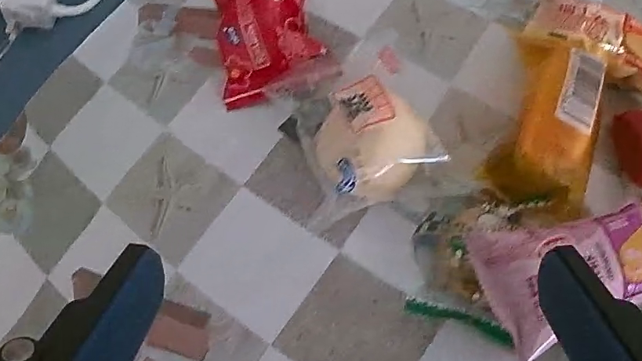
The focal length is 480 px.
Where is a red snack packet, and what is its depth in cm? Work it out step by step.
Position in the image: (264, 39)
Endpoints: (217, 42), (307, 28)
Size in pixels = √((307 - 217)² + (42 - 28)²) = 91 px
Physical size ≈ 5.5 cm
Distance = focal length · physical size / size in pixels = 480 · 5.5 / 91 = 29.0 cm
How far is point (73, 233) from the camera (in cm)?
25.4
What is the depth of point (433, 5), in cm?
32.3
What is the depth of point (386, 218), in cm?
25.3
